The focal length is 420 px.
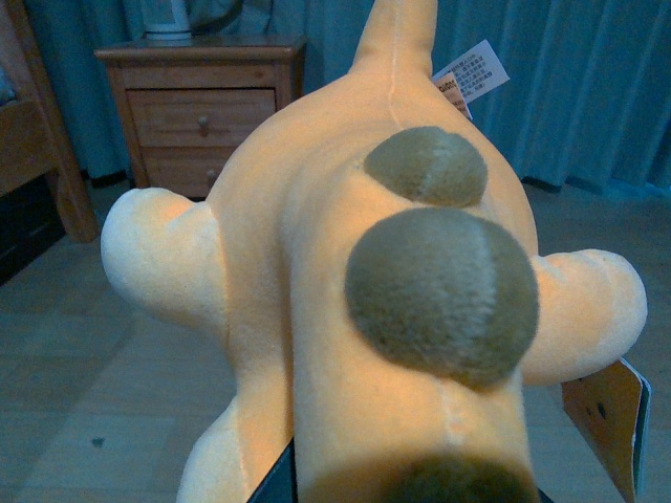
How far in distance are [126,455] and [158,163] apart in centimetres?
90.9

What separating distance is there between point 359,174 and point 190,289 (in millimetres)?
71

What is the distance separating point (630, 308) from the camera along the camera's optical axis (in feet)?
0.409

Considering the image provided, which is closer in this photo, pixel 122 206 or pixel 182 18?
pixel 122 206

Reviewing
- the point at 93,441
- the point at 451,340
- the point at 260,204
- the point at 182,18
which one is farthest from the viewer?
the point at 182,18

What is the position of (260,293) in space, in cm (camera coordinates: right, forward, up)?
(-2.0, 11.1, -1.0)

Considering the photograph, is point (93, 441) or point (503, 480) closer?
point (503, 480)

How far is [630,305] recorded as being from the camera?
0.125 m

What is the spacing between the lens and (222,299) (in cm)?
11.8

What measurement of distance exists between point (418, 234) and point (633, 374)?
0.389 feet

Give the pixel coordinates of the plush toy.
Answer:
(315, 262)

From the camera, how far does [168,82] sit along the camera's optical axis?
1.170m

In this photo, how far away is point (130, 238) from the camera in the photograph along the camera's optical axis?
0.129m

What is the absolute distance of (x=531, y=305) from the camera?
0.200 feet

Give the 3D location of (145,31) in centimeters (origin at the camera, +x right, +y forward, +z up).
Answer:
(-61.7, 134.2, 72.9)

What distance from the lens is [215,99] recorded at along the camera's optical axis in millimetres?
1177

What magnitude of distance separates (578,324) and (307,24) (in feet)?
4.635

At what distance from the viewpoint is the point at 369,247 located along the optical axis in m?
0.064
